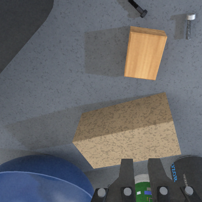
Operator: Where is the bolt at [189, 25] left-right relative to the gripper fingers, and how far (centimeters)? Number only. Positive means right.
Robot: +5.0
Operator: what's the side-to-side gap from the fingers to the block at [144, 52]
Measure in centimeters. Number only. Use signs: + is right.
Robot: +0.9
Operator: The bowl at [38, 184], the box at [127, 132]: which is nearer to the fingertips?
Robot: box
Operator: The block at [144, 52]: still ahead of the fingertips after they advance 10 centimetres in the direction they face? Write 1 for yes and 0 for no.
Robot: 0
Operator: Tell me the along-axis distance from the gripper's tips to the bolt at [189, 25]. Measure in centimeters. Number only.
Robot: 9.1
